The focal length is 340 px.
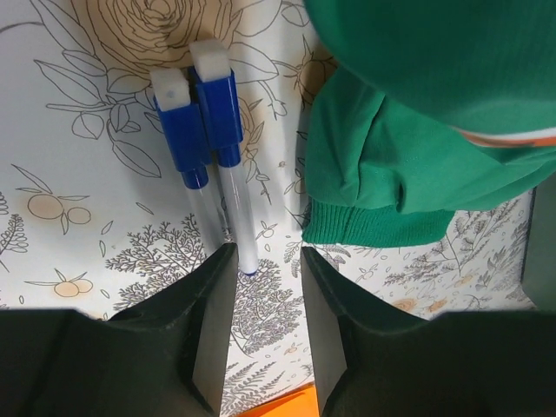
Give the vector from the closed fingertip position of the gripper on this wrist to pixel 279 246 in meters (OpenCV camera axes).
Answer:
(0.006, 0.000, 0.027)

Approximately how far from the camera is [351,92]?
103 millimetres

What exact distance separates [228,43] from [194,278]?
0.235 feet

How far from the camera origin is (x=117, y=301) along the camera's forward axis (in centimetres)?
16.5

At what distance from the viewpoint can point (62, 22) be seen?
0.281 feet

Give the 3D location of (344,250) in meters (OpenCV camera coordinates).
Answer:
(0.043, 0.023, 0.200)

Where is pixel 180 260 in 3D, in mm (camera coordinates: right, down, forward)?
(-43, 23, 159)

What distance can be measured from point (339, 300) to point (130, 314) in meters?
0.049

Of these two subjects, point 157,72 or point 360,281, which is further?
point 360,281

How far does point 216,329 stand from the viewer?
95 mm

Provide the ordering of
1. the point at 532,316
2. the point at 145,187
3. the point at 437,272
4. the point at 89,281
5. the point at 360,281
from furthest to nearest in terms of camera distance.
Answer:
the point at 437,272 → the point at 360,281 → the point at 89,281 → the point at 145,187 → the point at 532,316

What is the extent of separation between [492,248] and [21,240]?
1.000 ft

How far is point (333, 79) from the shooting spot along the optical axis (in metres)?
0.111

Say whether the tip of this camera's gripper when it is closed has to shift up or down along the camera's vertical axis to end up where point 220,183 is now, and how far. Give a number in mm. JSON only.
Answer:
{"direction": "up", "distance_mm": 29}

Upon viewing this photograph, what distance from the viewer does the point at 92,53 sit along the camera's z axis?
0.092 metres

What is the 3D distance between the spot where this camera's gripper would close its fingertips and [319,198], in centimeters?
3.3

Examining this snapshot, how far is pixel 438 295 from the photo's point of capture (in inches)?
11.77

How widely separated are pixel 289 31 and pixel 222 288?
8.3cm

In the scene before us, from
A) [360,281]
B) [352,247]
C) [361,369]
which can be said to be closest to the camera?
[361,369]

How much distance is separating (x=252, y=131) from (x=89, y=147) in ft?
0.181

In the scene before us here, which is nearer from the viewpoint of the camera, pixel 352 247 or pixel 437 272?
pixel 352 247

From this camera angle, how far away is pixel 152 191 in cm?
12.9

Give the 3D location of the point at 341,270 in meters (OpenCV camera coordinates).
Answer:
(0.044, 0.037, 0.214)

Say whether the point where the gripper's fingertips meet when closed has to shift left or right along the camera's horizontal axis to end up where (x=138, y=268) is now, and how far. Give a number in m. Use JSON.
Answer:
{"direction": "left", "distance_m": 0.059}

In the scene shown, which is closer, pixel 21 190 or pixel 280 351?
pixel 21 190

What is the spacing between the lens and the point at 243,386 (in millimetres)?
291

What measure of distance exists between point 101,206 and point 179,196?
0.029 metres
